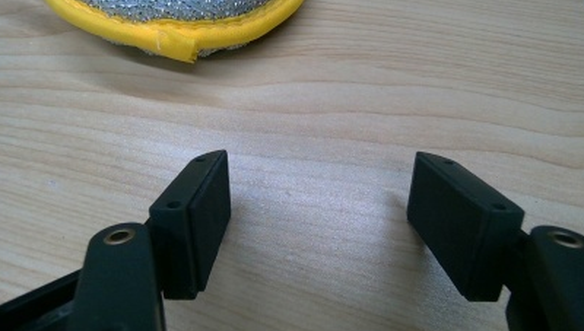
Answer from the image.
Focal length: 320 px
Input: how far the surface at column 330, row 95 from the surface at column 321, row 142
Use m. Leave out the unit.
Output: 0.023
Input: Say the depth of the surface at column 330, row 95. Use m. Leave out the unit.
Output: 0.133
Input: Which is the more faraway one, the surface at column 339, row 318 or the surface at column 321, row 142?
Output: surface at column 321, row 142
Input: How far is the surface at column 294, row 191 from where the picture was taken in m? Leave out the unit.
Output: 0.113
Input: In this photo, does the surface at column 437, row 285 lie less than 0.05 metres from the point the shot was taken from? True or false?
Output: false
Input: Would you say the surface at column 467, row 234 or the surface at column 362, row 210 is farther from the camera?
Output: surface at column 362, row 210
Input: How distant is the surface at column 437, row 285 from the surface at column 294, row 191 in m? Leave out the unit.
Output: 0.055
